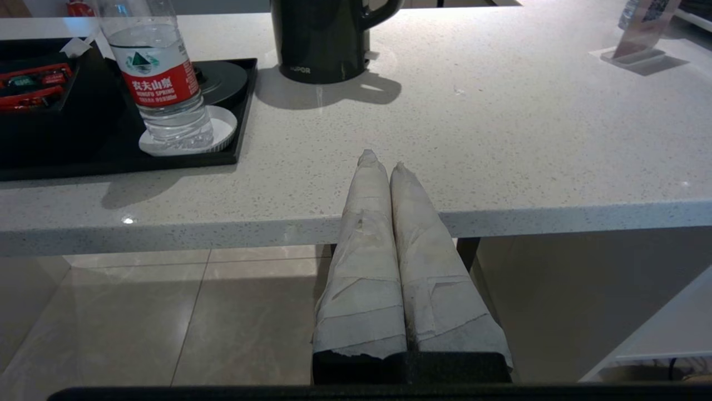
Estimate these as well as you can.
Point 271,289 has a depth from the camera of 130.0 cm.
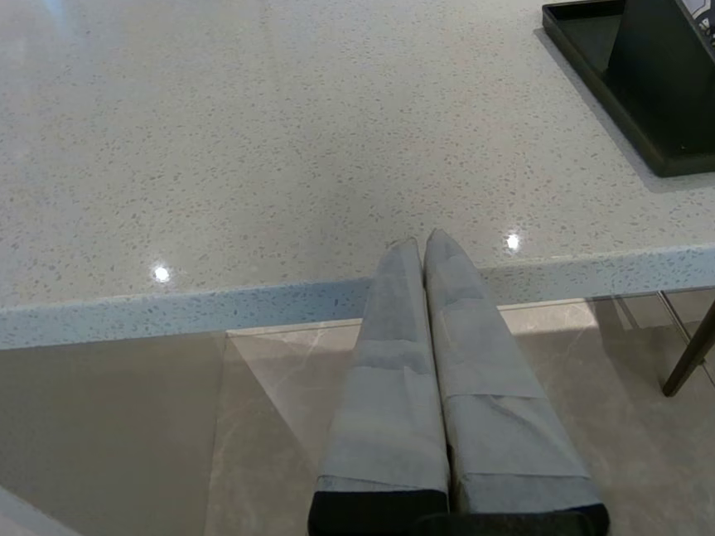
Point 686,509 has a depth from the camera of 102.7 cm.
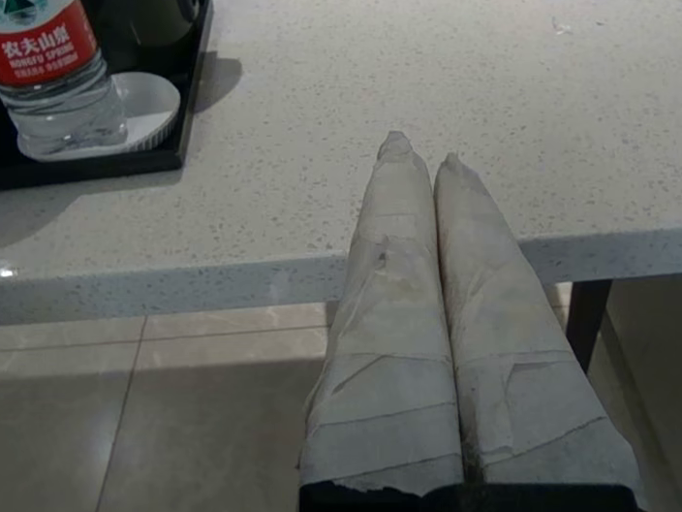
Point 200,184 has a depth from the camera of 38.0 cm.
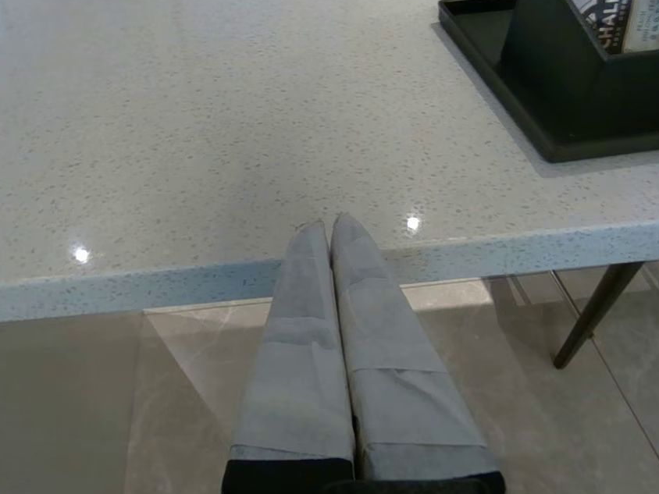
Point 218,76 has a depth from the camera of 46.5 cm.
